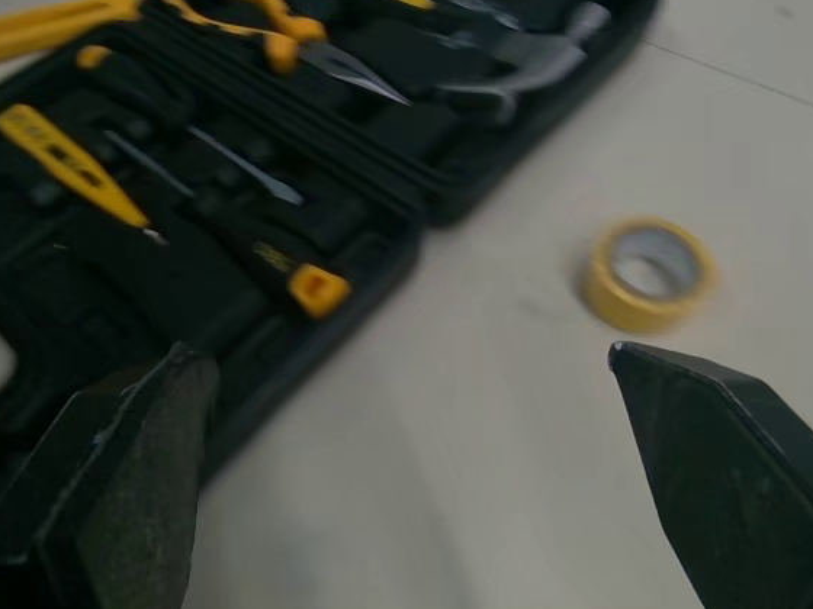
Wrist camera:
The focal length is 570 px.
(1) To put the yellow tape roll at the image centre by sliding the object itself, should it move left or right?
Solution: Left.
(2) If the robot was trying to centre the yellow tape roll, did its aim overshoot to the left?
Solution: Yes.
